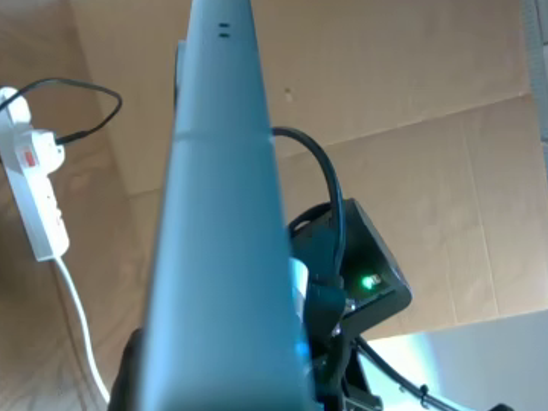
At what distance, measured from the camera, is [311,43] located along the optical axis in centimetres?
91.9

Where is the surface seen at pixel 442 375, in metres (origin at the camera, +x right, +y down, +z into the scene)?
(1.238, 1.271, 3.885)

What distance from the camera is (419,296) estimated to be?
1017mm

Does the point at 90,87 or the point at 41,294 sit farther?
the point at 90,87

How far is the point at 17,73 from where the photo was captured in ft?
2.077

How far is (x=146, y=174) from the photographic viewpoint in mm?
989

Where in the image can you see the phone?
(226, 238)

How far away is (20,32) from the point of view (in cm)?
67.4

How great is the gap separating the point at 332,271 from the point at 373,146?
720 mm

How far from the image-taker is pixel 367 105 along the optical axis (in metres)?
0.943

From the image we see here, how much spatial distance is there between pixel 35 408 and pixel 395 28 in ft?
2.686

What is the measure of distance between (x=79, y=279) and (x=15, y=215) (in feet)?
0.539

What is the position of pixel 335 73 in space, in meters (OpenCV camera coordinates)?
(0.109, -0.241, 0.930)

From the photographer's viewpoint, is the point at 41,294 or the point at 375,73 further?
the point at 375,73

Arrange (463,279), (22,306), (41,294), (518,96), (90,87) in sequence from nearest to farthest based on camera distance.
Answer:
1. (22,306)
2. (41,294)
3. (90,87)
4. (518,96)
5. (463,279)

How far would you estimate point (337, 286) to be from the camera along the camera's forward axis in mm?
269

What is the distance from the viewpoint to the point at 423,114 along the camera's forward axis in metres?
0.945

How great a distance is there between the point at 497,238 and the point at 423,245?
0.433 ft
